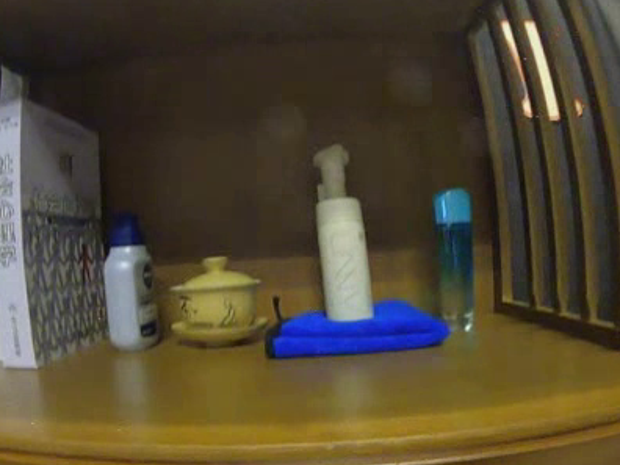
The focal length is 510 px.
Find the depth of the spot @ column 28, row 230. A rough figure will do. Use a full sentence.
As far as I can tell, the spot @ column 28, row 230 is 0.37 metres from the camera.
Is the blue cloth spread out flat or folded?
The blue cloth is folded.
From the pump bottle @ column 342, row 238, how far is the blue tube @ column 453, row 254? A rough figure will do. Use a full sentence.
The distance from the pump bottle @ column 342, row 238 to the blue tube @ column 453, row 254 is 0.11 metres.
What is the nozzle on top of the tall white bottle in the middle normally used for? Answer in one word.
Dispensing
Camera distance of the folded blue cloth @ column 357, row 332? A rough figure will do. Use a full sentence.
The distance from the camera to the folded blue cloth @ column 357, row 332 is 0.38 metres.
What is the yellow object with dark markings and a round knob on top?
It is a small lidded cup sitting on a matching saucer.
